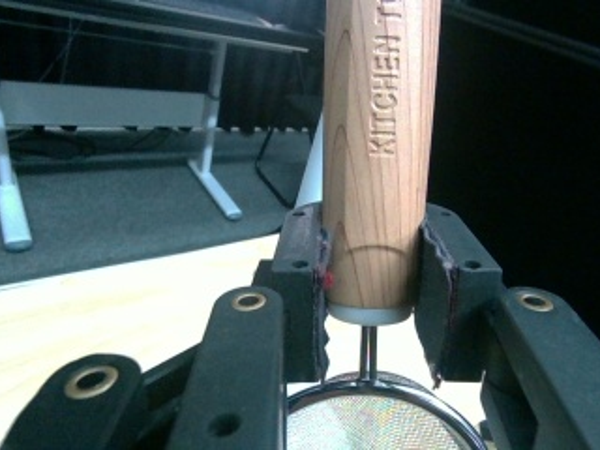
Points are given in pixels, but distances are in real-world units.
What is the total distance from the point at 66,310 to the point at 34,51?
5.423 feet

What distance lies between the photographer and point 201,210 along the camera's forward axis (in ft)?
5.832

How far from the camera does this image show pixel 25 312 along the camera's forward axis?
430 millimetres

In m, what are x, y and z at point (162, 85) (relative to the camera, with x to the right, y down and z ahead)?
(-0.655, -0.670, 2.000)

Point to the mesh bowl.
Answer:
(374, 417)

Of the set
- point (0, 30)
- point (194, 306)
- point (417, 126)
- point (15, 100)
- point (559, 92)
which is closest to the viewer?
point (417, 126)

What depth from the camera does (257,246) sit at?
24.15 inches

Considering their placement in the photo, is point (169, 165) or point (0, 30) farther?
point (169, 165)

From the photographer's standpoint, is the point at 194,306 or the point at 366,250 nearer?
the point at 366,250

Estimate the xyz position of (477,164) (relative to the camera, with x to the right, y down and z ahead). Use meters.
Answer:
(0.526, -0.181, 1.168)

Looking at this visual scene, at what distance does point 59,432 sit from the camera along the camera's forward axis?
0.168 feet

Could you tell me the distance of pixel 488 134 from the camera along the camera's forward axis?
1129 millimetres

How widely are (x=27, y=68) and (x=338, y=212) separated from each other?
203.0 centimetres

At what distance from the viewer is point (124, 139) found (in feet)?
7.010

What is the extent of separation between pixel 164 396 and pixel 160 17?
1159mm

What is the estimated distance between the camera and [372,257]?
9.4 cm

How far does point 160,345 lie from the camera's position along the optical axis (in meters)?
0.433

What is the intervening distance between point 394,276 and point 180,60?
2124mm
